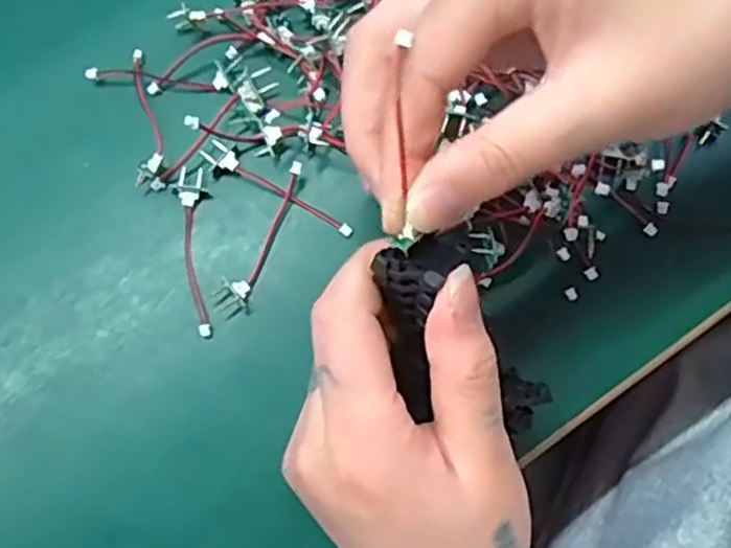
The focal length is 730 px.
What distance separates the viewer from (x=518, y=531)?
0.223 metres

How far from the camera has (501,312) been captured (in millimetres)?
288

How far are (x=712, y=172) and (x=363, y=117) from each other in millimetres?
174

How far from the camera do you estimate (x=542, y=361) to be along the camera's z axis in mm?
288

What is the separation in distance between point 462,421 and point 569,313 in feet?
0.324

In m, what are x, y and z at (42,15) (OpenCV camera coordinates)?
(-0.139, -0.111, 0.314)

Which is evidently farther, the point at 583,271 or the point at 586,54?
the point at 583,271

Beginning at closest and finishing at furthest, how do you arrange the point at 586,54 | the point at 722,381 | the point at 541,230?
the point at 586,54, the point at 541,230, the point at 722,381

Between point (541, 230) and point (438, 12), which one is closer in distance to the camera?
point (438, 12)

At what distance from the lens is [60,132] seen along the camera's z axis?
0.994ft

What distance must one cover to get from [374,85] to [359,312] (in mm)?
65

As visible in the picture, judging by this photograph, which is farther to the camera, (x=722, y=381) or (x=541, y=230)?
(x=722, y=381)

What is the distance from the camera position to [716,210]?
0.977 feet

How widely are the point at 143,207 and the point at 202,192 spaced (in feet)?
0.080

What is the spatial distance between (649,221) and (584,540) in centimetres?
18.8

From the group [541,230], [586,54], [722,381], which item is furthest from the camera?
[722,381]

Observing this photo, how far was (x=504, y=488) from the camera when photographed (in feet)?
0.720

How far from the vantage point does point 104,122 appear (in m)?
0.303

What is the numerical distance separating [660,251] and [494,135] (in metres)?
0.135

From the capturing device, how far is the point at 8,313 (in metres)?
0.288

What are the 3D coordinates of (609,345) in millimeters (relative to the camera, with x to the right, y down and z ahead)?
(97, 28, 290)

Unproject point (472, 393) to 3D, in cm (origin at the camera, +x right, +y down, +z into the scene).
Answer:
(3.1, 3.4, 21.0)

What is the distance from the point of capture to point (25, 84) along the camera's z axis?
1.011 feet
